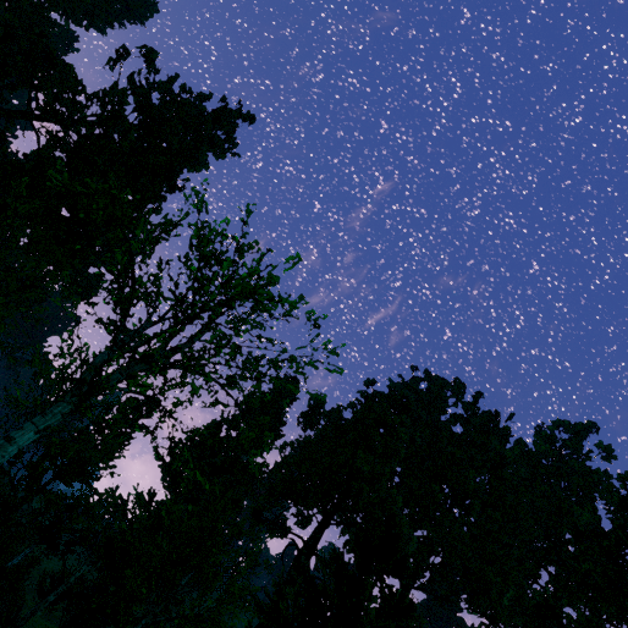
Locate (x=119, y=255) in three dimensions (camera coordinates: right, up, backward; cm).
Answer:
(-877, 260, -1700)

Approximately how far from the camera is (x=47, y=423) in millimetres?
16190

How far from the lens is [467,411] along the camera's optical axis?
5005cm

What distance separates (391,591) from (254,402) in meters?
29.9

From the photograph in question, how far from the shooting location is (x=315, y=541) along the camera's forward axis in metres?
19.9

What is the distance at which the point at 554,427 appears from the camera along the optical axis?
59.9 metres

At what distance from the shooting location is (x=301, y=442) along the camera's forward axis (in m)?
23.2

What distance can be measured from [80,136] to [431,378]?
5363 cm

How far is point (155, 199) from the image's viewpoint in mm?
33114

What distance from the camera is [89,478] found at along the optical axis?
42738 millimetres

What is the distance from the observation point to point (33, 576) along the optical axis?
5419 cm

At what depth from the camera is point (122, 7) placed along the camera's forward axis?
7346 cm

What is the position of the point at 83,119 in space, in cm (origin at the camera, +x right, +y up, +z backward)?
(-1691, 1424, -2788)

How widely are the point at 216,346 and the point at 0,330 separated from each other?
38.0ft

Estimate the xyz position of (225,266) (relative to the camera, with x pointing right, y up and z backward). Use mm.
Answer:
(-3767, 1965, -16257)
